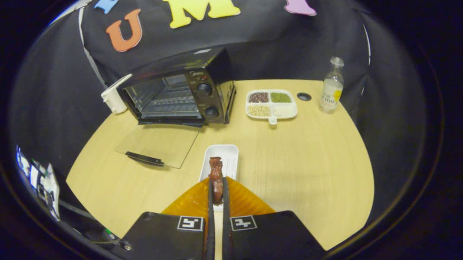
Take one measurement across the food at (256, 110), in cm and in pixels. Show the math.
Physical size ≈ 6.7 cm
Edge pixels: (247, 110), (270, 110)
Size in the image = 270 - 247 = 23 px
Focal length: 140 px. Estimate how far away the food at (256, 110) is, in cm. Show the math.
Depth = focal length · physical size / size in the image = 140 · 6.7 / 23 = 40.8 cm
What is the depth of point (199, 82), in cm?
29.8
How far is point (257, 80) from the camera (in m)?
0.599
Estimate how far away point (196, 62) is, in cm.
30.4
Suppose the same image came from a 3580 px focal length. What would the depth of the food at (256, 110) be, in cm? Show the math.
Depth = focal length · physical size / size in the image = 3580 · 6.7 / 23 = 1042.9 cm
